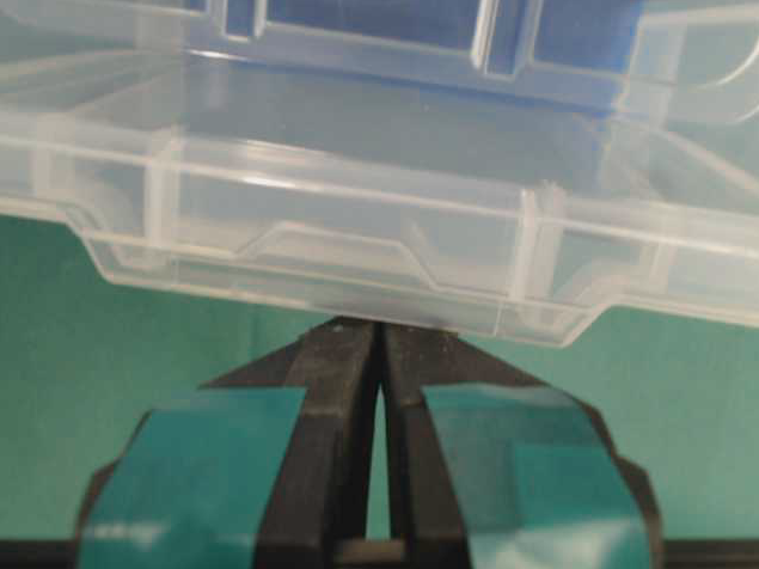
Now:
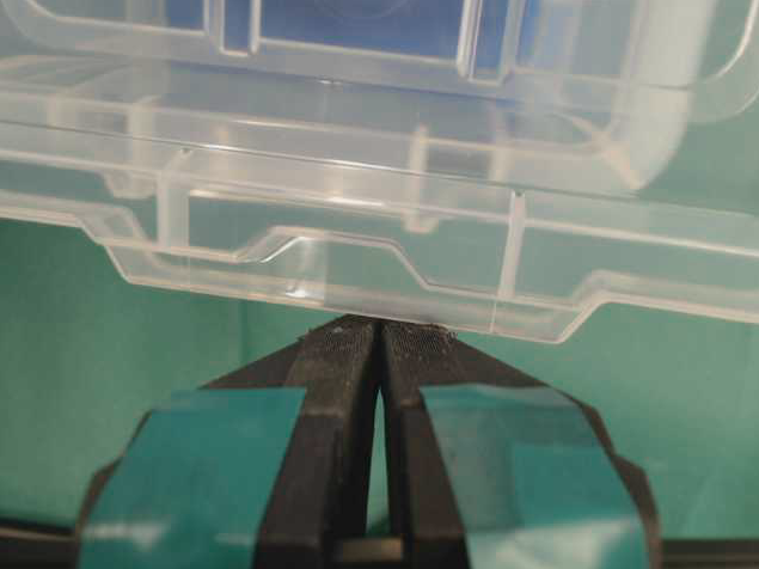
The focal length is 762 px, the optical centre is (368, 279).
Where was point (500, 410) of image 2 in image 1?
on the gripper
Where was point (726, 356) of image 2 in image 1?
out of view
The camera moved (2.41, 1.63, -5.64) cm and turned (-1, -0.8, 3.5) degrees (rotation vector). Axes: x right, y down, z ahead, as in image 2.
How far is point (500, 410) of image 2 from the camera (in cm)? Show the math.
In image 1: it moves with the camera, so can't triangulate
Estimated depth ≈ 8.6 cm
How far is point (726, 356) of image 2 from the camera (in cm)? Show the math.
In image 1: out of view, so can't triangulate
Estimated depth ≈ 36.2 cm
